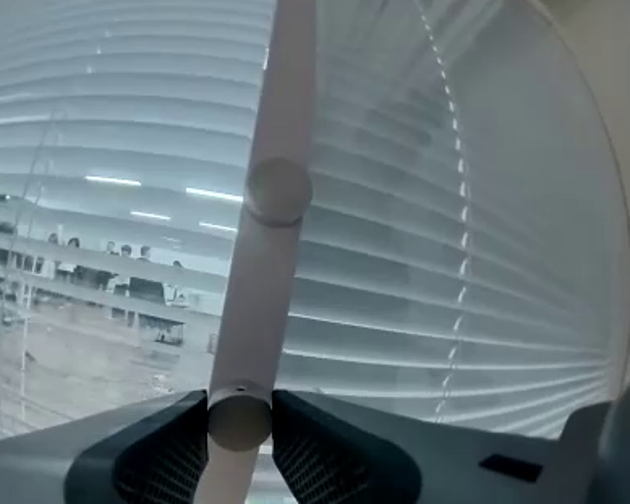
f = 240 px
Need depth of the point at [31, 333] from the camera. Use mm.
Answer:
79 mm
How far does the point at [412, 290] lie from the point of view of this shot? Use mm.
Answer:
175 mm
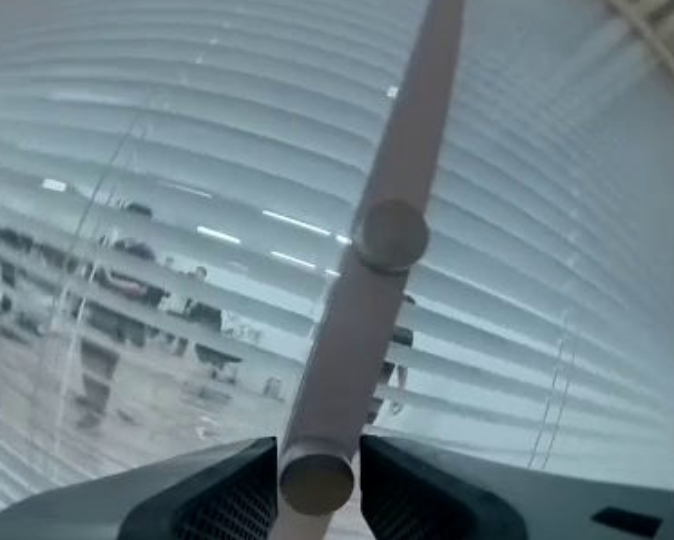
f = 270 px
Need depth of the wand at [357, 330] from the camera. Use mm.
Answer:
112 mm
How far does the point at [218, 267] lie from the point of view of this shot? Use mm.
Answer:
141 mm
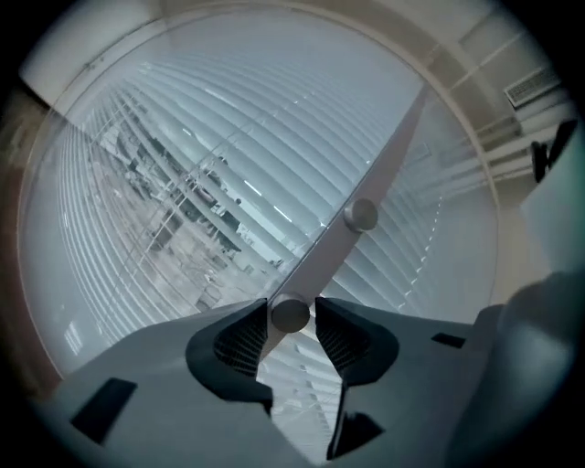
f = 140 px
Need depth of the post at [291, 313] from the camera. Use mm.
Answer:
91 mm
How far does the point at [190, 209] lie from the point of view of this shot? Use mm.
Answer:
126 mm
